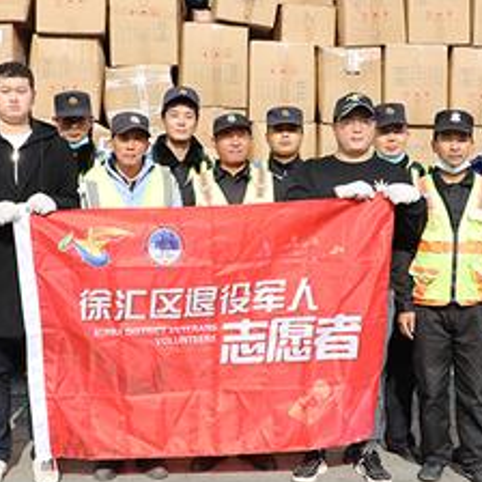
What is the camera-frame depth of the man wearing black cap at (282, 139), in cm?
407.0
